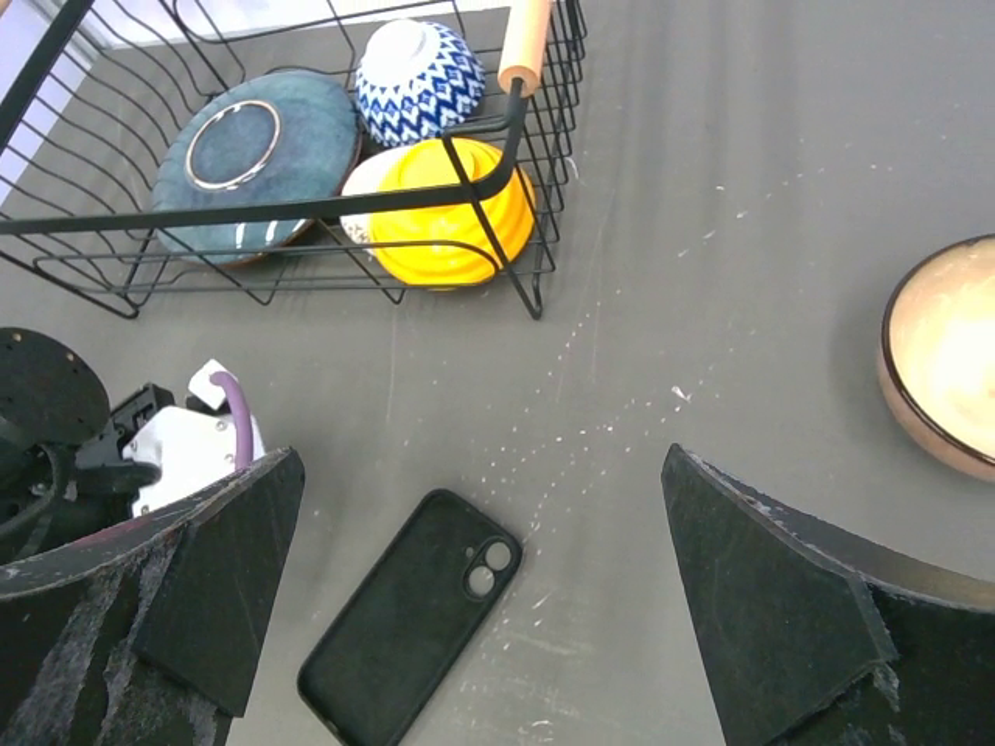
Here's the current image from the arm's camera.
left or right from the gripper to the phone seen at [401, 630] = left
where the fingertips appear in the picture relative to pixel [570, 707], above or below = above
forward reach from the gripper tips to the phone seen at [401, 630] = 4 centimeters
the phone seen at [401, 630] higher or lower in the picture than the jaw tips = lower
